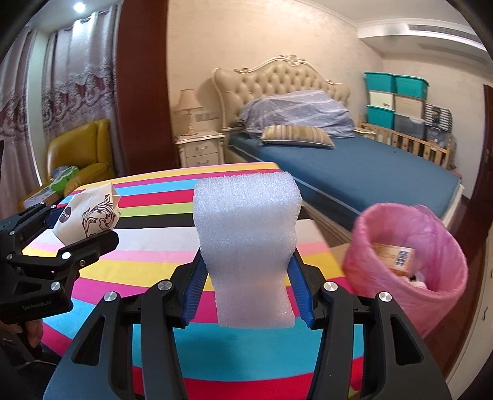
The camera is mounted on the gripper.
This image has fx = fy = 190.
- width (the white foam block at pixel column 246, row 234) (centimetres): 5.1
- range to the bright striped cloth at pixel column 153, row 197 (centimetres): 40.9
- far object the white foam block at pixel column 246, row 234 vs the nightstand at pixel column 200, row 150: nightstand
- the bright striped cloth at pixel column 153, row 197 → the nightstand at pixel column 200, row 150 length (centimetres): 137.4
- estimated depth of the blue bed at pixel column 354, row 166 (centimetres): 92.5
